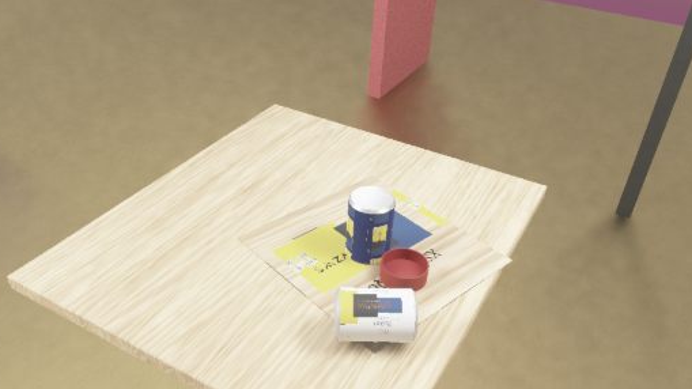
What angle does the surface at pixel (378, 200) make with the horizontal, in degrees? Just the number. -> 0
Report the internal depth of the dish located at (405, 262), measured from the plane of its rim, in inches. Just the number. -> 0.9
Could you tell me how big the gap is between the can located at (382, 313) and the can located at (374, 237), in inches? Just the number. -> 4.3
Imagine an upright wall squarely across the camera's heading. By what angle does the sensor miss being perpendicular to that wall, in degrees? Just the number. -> 56
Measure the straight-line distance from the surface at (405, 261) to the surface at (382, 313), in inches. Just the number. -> 7.7
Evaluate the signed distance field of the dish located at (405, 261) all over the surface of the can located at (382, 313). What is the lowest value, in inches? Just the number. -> 2.0
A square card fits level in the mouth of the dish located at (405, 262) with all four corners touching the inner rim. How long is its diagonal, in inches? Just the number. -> 2.8
